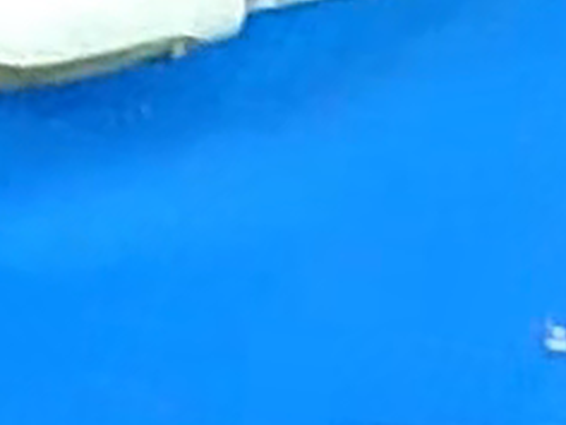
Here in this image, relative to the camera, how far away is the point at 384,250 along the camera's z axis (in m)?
0.313

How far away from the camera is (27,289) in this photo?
0.991ft

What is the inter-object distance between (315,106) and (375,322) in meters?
0.049

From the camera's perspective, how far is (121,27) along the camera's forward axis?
312 mm

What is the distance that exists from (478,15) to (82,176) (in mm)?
90

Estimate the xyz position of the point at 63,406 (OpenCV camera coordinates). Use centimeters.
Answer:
(-3.7, 3.3, 28.9)

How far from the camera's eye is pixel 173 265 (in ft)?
1.007

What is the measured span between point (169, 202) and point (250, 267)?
0.80 inches

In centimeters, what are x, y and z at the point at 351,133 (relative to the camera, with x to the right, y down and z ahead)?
(1.3, -1.5, 32.8)

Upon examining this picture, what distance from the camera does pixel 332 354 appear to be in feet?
0.978

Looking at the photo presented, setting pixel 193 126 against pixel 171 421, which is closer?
pixel 171 421

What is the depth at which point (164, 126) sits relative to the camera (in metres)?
0.325

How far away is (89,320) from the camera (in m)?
0.300

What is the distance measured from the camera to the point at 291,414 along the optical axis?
29.0cm

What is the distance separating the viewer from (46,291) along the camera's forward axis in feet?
0.992

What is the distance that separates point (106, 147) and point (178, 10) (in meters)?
0.029

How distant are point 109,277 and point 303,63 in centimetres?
6.2

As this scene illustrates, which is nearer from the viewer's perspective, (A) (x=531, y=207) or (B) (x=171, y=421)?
(B) (x=171, y=421)

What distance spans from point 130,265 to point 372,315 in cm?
4.4

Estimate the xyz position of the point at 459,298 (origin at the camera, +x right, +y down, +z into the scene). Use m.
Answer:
(0.031, 0.015, 0.308)
